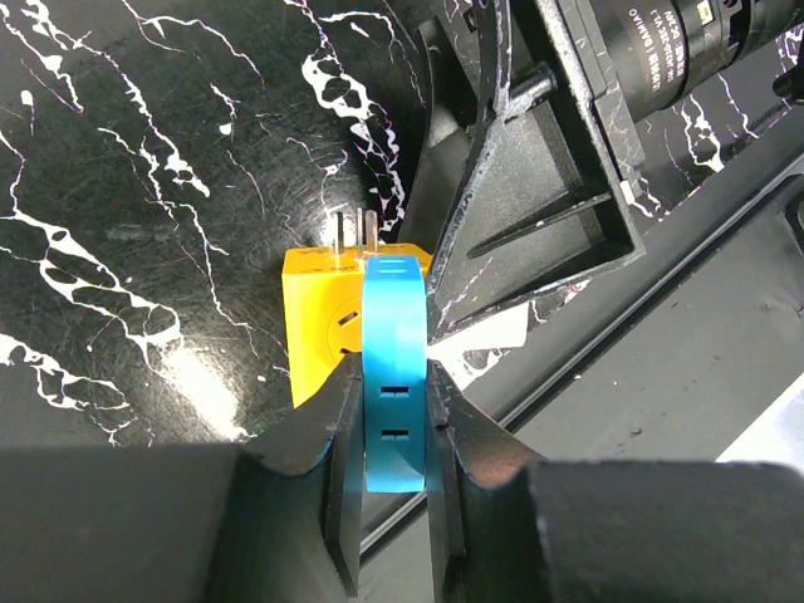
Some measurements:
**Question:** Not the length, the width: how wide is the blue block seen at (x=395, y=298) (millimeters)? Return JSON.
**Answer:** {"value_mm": 16}

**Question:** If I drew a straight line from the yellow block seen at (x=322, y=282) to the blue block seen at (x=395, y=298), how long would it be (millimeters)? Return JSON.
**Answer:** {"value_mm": 56}

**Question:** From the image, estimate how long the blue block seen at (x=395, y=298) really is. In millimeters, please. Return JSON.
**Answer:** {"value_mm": 65}

